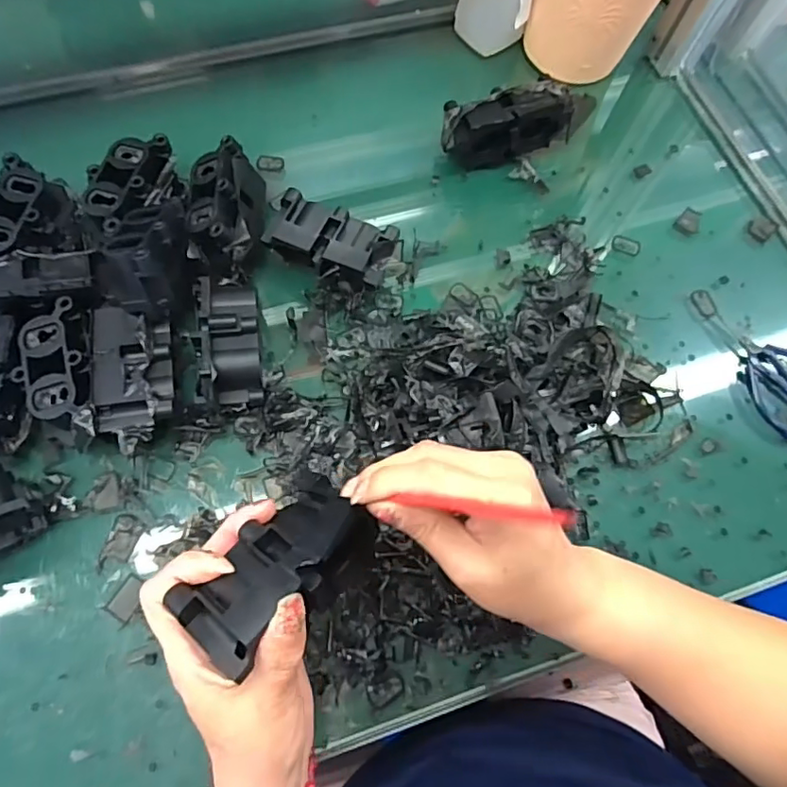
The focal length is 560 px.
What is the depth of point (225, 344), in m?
0.389
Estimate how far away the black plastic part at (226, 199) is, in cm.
45.1
